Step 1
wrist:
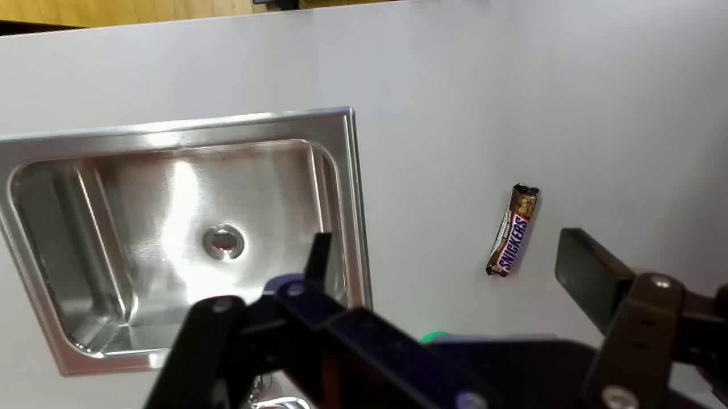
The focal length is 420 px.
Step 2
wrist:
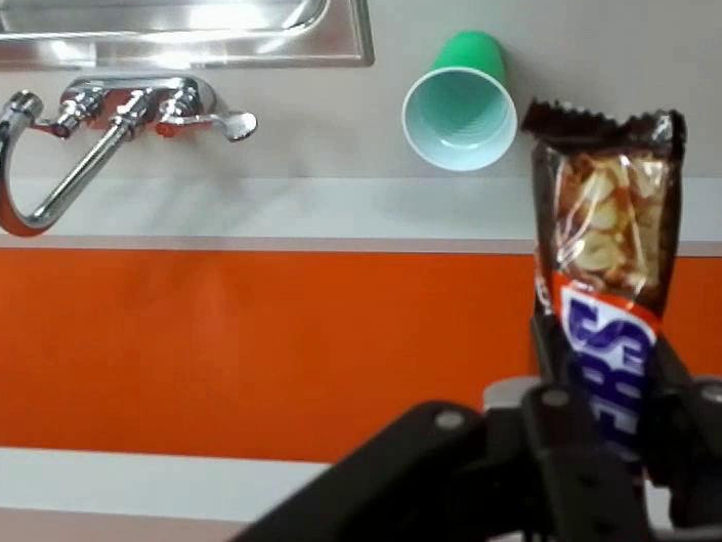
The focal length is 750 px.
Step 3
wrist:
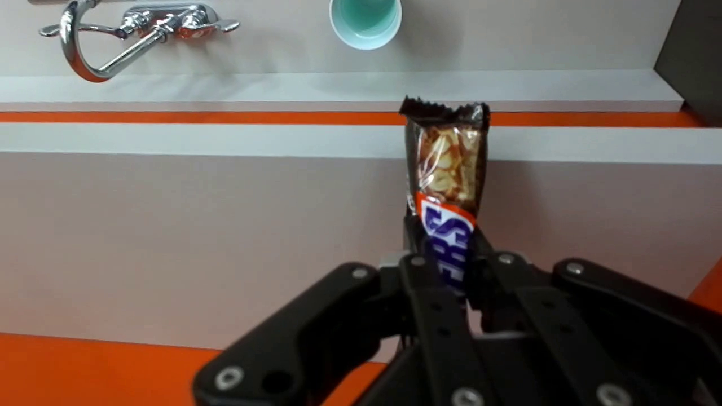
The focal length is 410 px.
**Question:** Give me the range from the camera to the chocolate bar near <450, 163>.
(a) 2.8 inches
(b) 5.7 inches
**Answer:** (b) 5.7 inches

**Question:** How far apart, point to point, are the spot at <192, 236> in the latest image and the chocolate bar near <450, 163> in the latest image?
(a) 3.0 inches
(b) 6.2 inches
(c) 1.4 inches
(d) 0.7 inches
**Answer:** (b) 6.2 inches

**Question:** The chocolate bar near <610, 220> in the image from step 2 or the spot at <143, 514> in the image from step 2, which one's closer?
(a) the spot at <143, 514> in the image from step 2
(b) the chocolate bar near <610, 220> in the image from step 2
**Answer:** (b) the chocolate bar near <610, 220> in the image from step 2

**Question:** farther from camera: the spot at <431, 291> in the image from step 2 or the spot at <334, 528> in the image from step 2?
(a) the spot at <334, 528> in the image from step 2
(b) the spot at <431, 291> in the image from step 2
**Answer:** (b) the spot at <431, 291> in the image from step 2

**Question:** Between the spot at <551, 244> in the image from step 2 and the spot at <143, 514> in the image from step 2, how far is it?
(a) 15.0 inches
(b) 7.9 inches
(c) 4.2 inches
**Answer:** (b) 7.9 inches

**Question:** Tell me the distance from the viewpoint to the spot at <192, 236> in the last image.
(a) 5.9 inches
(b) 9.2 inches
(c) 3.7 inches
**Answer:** (b) 9.2 inches

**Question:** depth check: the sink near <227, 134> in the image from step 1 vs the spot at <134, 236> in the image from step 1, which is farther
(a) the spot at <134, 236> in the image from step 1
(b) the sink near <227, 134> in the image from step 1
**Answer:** (a) the spot at <134, 236> in the image from step 1

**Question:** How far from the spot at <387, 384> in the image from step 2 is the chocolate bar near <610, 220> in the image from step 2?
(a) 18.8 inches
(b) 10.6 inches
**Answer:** (a) 18.8 inches

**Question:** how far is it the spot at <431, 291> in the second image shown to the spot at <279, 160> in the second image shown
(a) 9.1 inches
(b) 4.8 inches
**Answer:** (a) 9.1 inches

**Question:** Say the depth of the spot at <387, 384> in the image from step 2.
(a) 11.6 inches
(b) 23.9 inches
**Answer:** (b) 23.9 inches

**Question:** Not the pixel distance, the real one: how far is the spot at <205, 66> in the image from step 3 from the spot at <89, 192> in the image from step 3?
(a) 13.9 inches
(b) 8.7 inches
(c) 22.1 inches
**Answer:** (c) 22.1 inches

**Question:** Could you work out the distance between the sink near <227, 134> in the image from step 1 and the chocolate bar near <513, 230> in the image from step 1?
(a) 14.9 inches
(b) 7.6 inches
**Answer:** (a) 14.9 inches

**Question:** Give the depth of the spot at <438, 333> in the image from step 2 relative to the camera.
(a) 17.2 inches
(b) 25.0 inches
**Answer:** (b) 25.0 inches

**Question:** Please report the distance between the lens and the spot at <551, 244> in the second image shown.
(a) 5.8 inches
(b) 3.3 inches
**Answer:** (a) 5.8 inches

